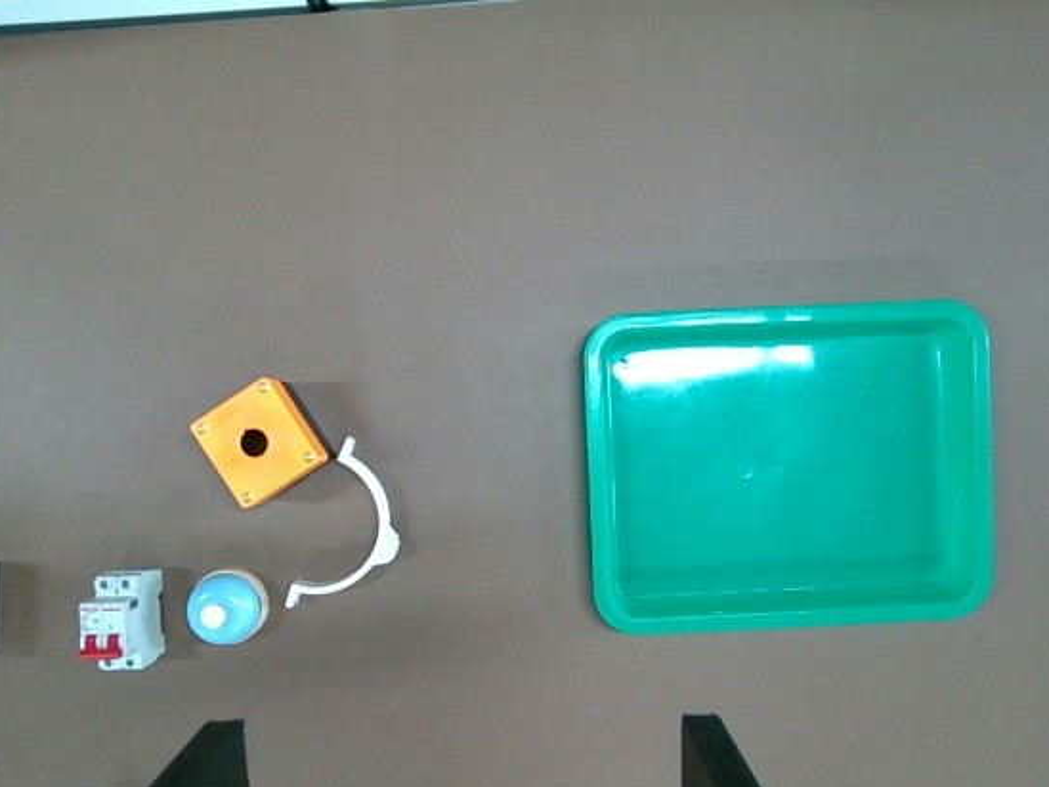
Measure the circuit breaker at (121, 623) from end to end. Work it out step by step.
Physical span ≈ 7.7 cm
Endpoints: (121, 572), (121, 669)
Apparent span = 669 - 572 = 97 px
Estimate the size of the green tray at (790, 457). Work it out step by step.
Physical span ≈ 33.2 cm
Endpoints: (588, 476), (991, 458)
Apparent span = √((991 - 588)² + (476 - 458)²) = 403 px
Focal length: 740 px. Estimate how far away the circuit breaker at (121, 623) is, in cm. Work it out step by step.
Distance from the camera = focal length × physical span / apparent span = 740 × 7.7 / 97 = 58.7 cm
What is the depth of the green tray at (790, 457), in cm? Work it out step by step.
Distance from the camera = focal length × physical span / apparent span = 740 × 33.2 / 403 = 61.0 cm
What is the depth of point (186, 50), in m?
0.616
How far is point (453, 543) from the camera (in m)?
0.636
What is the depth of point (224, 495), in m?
0.634
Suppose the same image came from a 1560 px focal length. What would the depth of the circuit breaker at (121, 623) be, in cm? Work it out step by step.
Distance from the camera = focal length × physical span / apparent span = 1560 × 7.7 / 97 = 123.8 cm
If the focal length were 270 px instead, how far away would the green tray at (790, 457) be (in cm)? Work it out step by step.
Distance from the camera = focal length × physical span / apparent span = 270 × 33.2 / 403 = 22.2 cm
